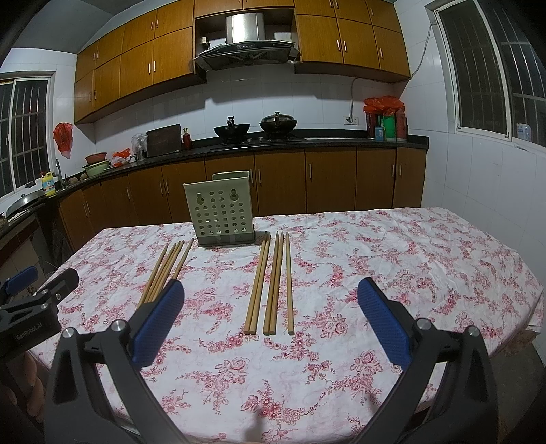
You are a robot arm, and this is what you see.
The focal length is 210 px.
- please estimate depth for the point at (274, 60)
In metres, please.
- About 1.55 metres
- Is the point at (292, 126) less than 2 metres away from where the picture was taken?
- Yes
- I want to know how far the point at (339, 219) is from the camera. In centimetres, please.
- About 52 centimetres
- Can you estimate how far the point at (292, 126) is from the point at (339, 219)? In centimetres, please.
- About 133 centimetres
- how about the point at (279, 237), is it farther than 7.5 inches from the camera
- Yes
